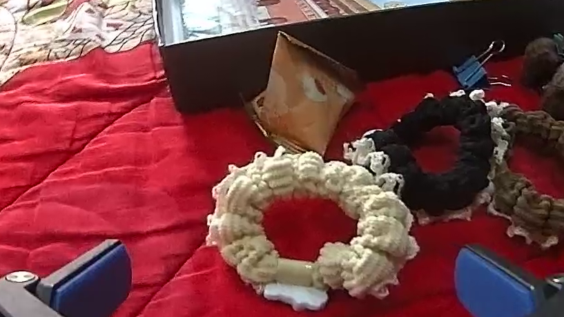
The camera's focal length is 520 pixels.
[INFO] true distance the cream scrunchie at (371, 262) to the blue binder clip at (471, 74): 15 centimetres
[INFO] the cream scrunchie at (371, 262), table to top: 3 centimetres
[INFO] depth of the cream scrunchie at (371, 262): 16 centimetres
